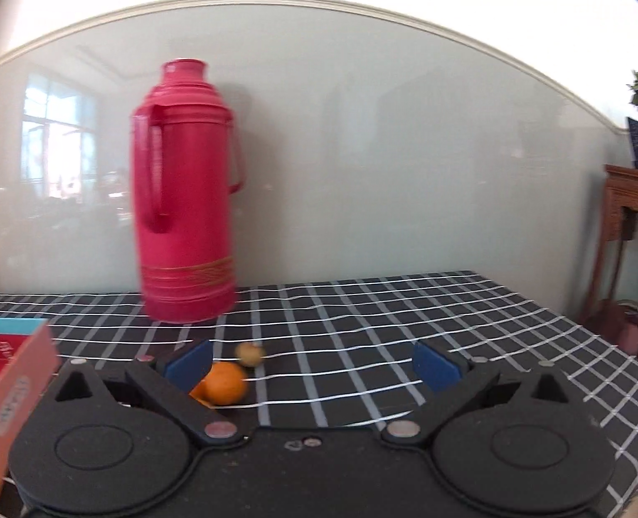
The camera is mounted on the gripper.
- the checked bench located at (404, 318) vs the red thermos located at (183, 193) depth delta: 2.8 inches
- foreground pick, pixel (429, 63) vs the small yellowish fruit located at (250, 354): the small yellowish fruit located at (250, 354)
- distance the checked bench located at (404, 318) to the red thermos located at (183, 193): 13.3 inches
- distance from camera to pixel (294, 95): 19.2 inches
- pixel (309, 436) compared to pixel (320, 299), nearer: pixel (309, 436)
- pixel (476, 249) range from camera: 25.7 inches
